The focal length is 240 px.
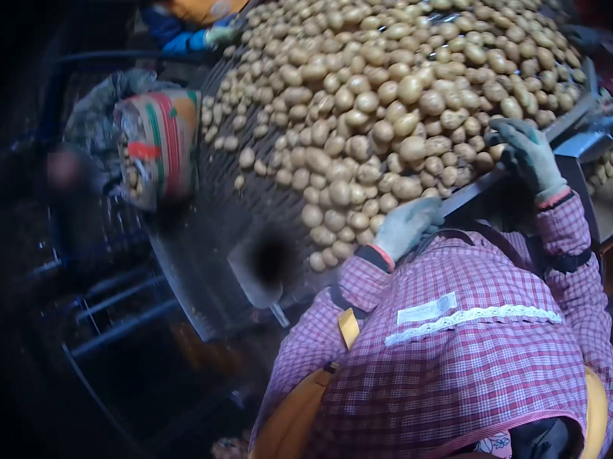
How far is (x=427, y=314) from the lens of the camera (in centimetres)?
20.5

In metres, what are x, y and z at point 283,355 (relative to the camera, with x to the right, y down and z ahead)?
(-0.038, 0.191, 0.319)

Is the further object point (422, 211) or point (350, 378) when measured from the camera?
point (422, 211)

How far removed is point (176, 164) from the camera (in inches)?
27.59

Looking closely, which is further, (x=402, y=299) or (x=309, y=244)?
(x=309, y=244)

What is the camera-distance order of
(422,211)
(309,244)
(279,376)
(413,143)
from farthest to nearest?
(309,244)
(413,143)
(422,211)
(279,376)

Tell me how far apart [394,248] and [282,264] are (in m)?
0.43

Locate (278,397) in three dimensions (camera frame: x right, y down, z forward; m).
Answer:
(-0.035, 0.176, 0.200)

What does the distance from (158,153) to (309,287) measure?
641mm

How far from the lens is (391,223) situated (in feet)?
1.21

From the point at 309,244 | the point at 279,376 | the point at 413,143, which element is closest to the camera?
the point at 279,376

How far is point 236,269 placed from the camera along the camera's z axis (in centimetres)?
82.9

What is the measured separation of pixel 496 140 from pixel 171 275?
1.55 metres

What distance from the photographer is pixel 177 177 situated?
72.9cm

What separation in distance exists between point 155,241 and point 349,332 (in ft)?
4.56

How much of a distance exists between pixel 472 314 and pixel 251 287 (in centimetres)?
73.0

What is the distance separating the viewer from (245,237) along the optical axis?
80.2 cm

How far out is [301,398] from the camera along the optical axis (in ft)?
0.65

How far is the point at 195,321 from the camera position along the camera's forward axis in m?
1.20

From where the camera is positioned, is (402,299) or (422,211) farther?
(422,211)

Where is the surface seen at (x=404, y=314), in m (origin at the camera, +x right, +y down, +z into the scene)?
(0.103, 0.091, 0.224)

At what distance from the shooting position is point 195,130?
755 millimetres

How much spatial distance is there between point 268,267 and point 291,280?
9.2 centimetres
